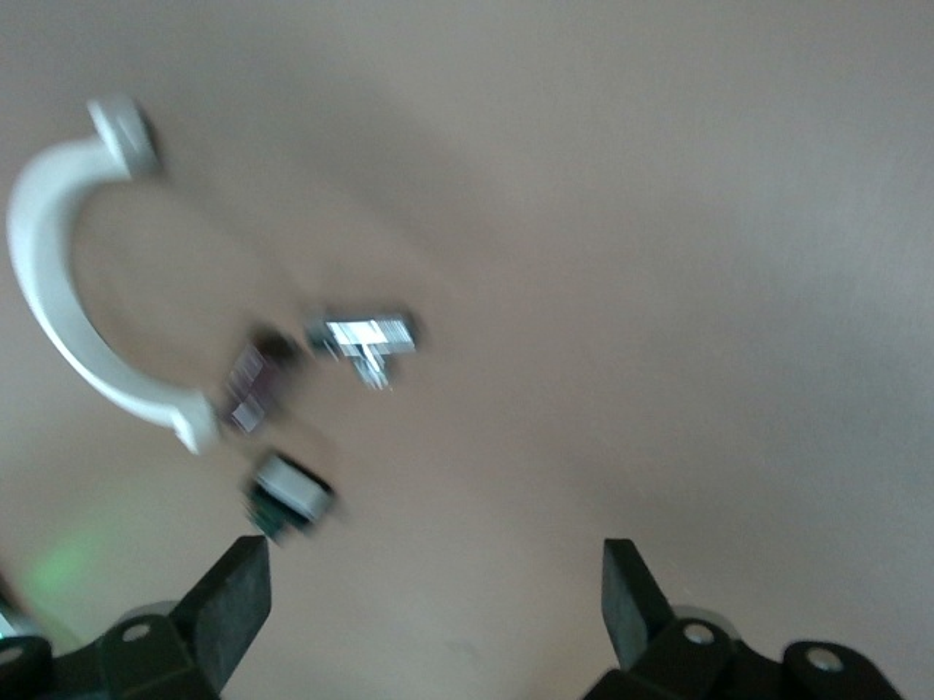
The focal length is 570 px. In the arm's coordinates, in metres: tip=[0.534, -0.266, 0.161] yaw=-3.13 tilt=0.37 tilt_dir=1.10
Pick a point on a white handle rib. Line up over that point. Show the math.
White handle rib: at (60, 178)
Spot straight below the gripper: (504, 350)
Error right in the image ≈ -0.237 m
Error up in the image ≈ 0.093 m
Image right, in the arm's axes = (cos(yaw), sin(yaw)) = (cos(-3.13), sin(-3.13)) = (-1.000, -0.012)
Image up, in the arm's axes = (-sin(yaw), cos(yaw)) = (0.012, -1.000)
Move = error right * image right + error up * image up = -0.237 * (-1.000, -0.012) + 0.093 * (0.012, -1.000) = (0.238, -0.090) m
Goal = tip + move = (0.534, -0.266) + (0.238, -0.090) = (0.772, -0.356) m
Length of the move = sqrt(0.238^2 + (-0.090)^2) = 0.254 m
Lined up already (within 0.02 m)? 0.254 >= 0.02, so no
